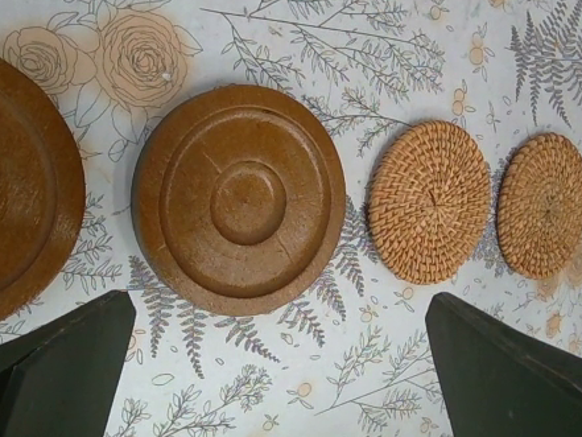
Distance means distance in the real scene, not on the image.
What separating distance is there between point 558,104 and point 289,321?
10.28 inches

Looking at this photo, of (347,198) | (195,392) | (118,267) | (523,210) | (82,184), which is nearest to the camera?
(82,184)

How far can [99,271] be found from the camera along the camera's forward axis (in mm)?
221

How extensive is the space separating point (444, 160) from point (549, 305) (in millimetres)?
172

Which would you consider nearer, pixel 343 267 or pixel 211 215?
pixel 211 215

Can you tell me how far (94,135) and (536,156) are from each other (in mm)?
291

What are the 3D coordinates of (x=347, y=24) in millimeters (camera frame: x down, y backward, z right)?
(-103, -275, 30)

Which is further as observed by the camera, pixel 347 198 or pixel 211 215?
pixel 347 198

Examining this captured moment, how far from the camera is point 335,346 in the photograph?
29.0 centimetres

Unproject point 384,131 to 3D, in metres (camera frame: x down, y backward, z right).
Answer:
(-0.049, -0.295, 0.053)

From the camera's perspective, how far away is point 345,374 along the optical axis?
11.65 inches

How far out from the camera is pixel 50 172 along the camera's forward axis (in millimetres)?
199

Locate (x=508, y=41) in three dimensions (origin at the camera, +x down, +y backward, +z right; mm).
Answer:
(-117, -341, 144)

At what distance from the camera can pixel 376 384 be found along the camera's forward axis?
31.0 cm

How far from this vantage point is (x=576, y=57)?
382mm

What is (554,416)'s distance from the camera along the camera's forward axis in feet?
0.258

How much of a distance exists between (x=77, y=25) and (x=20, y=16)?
0.067ft

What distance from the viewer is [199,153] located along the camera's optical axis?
231mm

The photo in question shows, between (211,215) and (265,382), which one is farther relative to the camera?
(265,382)

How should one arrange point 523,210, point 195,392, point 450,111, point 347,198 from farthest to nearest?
point 523,210 → point 450,111 → point 347,198 → point 195,392

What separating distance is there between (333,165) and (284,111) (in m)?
0.039

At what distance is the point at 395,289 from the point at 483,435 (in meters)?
0.204

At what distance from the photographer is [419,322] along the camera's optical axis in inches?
12.72
